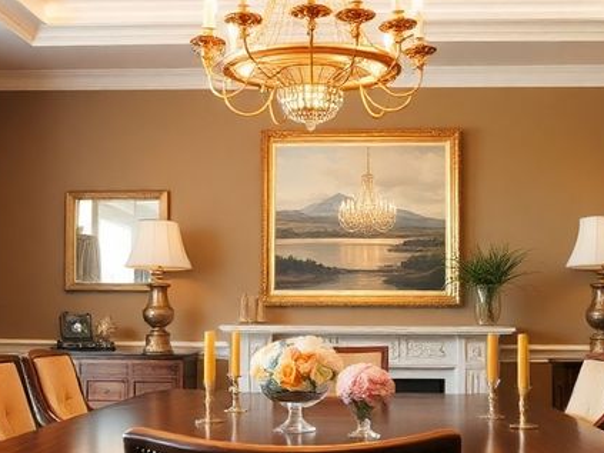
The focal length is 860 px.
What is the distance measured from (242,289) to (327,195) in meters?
0.77

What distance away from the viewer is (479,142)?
516cm

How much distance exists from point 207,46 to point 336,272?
260 centimetres

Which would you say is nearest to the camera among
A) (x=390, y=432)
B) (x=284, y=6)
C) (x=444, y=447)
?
(x=444, y=447)

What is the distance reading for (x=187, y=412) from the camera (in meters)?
2.83

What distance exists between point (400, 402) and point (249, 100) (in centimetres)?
266

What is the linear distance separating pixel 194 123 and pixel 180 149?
180mm

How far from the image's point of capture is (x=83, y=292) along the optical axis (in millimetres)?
5243

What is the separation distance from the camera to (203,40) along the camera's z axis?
2688mm

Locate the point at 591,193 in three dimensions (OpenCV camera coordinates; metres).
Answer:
(1.72, -0.19, 5.12)

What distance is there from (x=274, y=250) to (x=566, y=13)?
2086mm

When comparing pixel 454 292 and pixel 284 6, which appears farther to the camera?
pixel 454 292

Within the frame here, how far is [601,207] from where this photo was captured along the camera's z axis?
5.11 meters

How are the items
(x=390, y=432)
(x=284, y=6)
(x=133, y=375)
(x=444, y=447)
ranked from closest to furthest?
(x=444, y=447), (x=390, y=432), (x=284, y=6), (x=133, y=375)

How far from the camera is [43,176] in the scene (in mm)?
5353

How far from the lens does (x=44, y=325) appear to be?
525 cm

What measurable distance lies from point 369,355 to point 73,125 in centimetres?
273

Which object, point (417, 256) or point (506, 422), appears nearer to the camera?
point (506, 422)

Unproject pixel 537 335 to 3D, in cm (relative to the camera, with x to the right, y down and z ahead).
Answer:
(140, 65, 507)

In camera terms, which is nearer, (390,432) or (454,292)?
(390,432)

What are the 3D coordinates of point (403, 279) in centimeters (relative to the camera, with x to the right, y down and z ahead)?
(60, 32, 509)

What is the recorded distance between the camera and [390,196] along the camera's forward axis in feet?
16.9

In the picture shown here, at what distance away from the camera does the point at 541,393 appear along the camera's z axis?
16.4 feet
